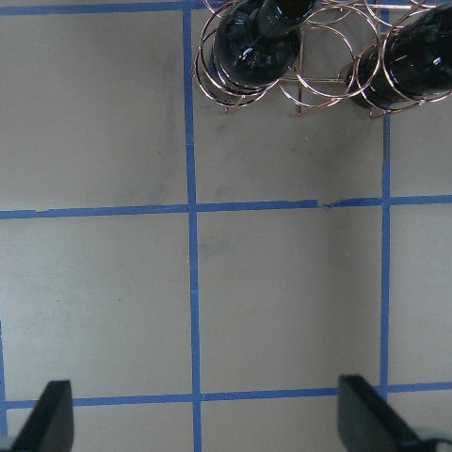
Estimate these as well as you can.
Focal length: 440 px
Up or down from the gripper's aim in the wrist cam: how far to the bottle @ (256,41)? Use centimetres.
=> 18.4 cm up.
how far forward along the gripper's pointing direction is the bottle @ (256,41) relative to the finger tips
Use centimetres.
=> 19.4 cm.
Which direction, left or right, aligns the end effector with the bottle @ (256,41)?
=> Right.
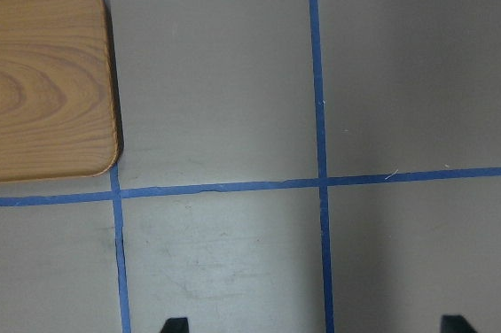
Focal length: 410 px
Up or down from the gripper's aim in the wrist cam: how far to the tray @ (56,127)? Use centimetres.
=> 8.2 cm up.
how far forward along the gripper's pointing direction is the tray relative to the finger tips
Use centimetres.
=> 32.2 cm.
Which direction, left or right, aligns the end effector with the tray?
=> Left.
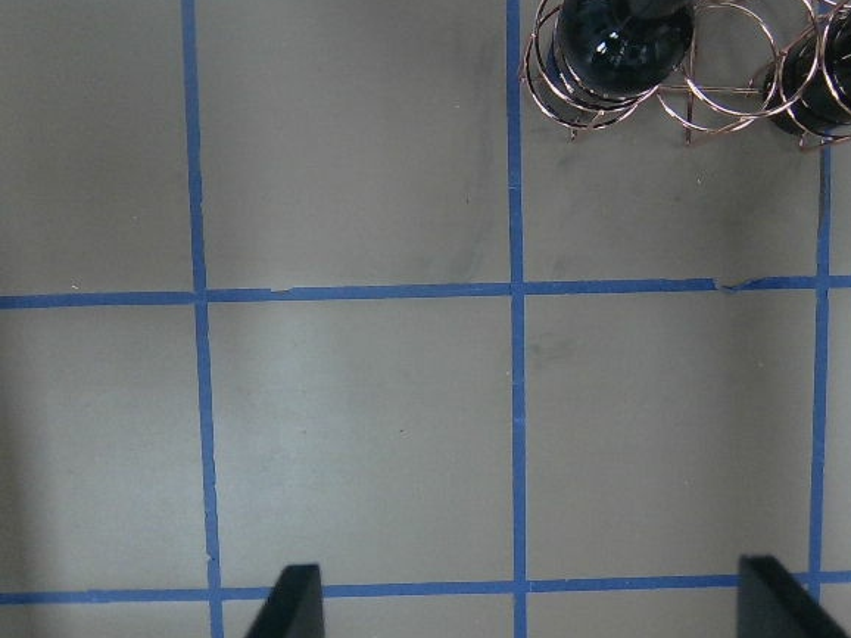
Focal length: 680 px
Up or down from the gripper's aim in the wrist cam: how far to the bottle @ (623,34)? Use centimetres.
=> 18.4 cm up.
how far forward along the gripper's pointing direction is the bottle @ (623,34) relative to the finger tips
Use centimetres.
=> 19.3 cm.
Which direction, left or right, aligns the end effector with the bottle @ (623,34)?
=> Right.
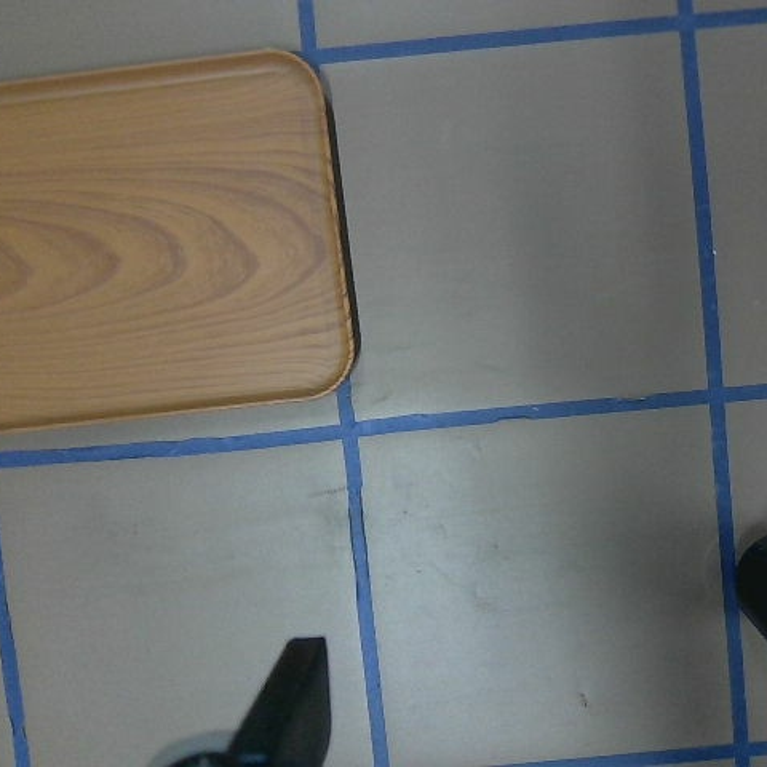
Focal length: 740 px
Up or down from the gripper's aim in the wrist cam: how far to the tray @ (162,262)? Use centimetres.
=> 10.3 cm up.
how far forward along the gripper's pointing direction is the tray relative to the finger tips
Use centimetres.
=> 33.1 cm.
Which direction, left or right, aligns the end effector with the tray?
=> Left.
